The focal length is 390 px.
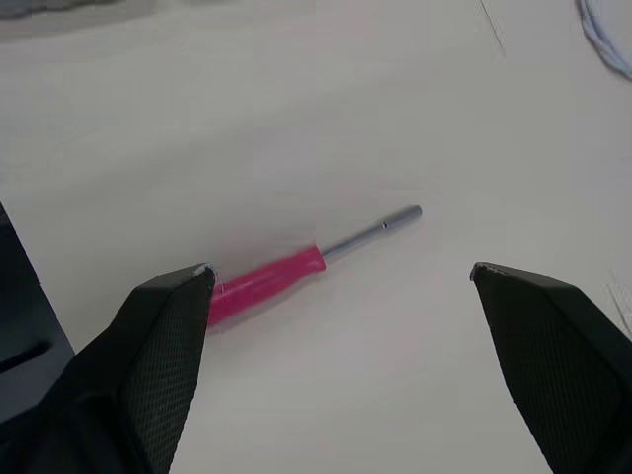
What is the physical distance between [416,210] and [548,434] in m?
0.22

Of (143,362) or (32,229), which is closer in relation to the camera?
(143,362)

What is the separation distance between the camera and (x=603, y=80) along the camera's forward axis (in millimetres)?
372

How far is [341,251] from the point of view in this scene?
25.9 centimetres

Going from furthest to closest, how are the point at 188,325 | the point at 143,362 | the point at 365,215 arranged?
the point at 365,215 > the point at 188,325 > the point at 143,362

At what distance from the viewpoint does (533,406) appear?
3.01 inches

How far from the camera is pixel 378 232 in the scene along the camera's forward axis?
0.27 m

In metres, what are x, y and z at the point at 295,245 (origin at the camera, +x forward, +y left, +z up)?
(0.250, 0.013, -0.004)

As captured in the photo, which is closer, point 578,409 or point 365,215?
point 578,409

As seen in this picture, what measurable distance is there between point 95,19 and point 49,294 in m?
0.16

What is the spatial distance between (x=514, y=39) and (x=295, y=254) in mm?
283

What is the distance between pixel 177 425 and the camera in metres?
0.07

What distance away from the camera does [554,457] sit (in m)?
0.07

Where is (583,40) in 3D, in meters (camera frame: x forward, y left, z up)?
(0.369, -0.259, 0.193)

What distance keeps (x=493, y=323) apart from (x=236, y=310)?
0.17 m

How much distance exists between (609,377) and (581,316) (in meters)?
0.01

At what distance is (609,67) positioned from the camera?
0.38 m

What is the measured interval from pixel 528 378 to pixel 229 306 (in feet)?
0.58

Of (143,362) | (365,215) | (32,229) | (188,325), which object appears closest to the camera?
(143,362)

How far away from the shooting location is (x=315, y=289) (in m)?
0.25

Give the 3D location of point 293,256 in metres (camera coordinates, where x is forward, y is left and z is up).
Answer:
(0.245, 0.014, -0.011)

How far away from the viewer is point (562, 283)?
2.94 inches
